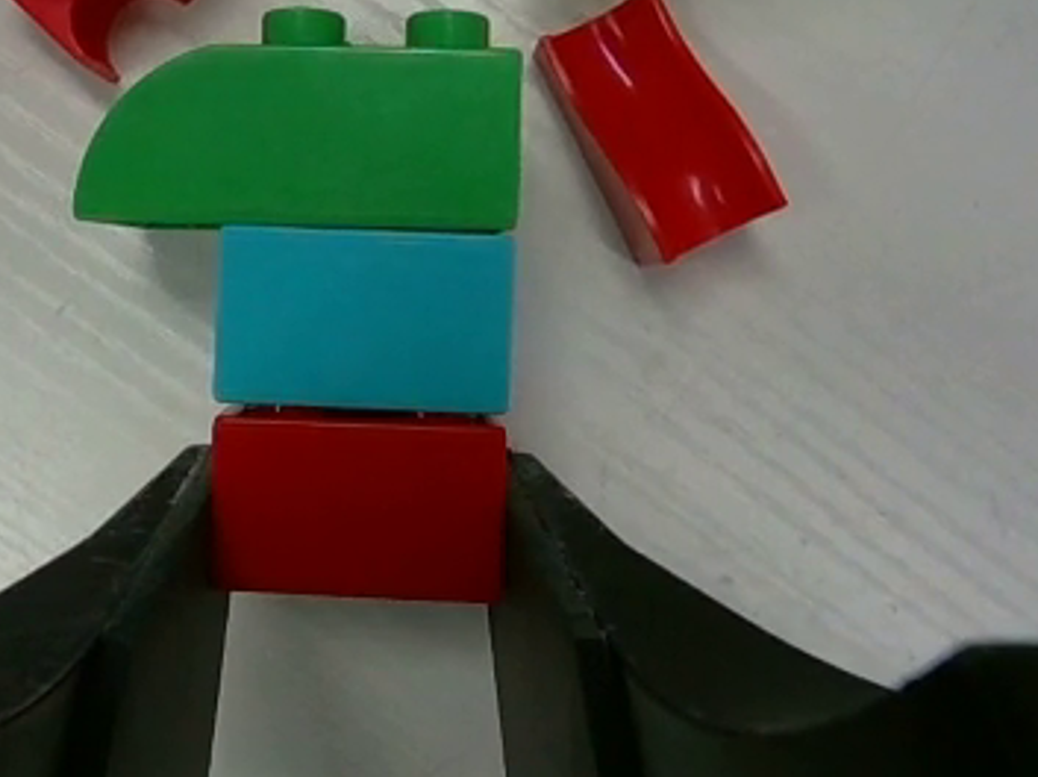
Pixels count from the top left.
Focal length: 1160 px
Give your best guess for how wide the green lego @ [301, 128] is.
Best guess: 0.024 meters.

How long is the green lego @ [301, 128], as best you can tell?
Estimated 0.043 meters.

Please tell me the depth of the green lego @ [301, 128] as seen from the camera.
It's roughly 0.121 meters from the lens.

